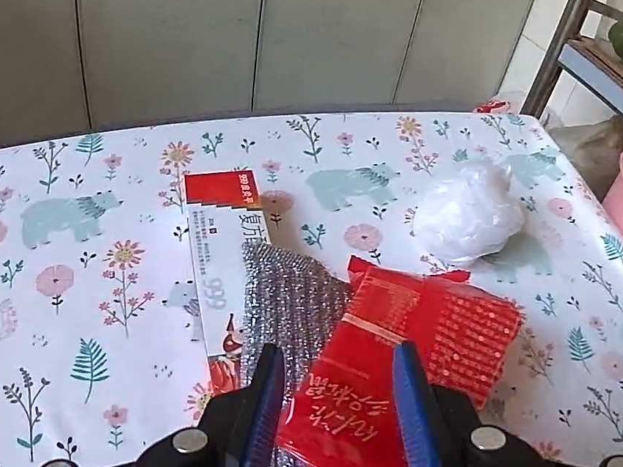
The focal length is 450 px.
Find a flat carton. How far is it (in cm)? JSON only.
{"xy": [217, 251], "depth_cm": 21.0}
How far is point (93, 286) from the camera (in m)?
0.209
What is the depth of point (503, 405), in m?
0.210
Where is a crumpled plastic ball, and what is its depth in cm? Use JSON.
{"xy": [467, 218], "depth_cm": 24.7}
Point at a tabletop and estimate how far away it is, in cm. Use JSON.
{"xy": [1, 303], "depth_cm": 18.7}
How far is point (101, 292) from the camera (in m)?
0.208
